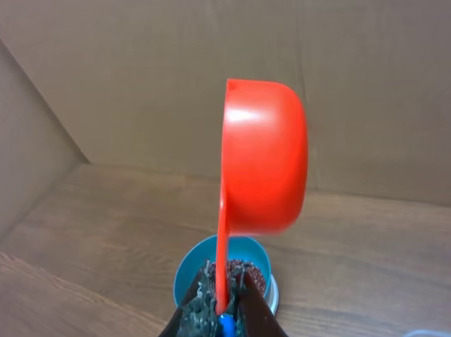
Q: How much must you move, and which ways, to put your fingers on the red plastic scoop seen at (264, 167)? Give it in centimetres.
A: 1.0 cm right; 3.5 cm up; 0.8 cm forward
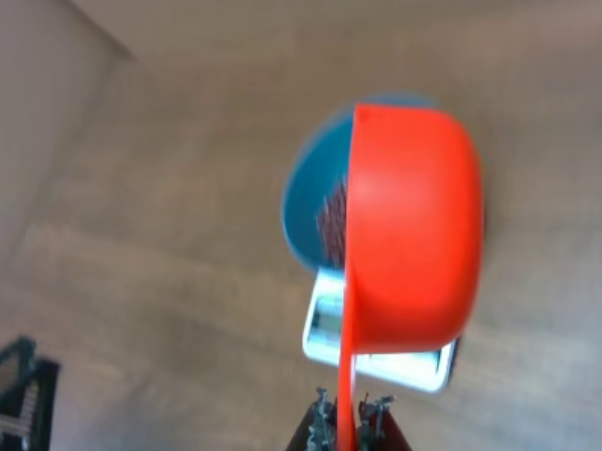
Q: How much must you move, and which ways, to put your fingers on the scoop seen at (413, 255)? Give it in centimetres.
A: 1.0 cm right; 3.3 cm up; 0.8 cm forward
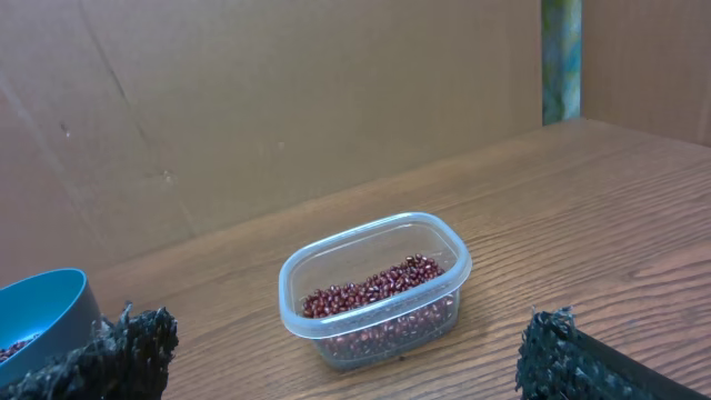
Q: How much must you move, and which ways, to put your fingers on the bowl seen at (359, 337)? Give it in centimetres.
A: 0.4 cm right; 14.3 cm down; 13.8 cm forward
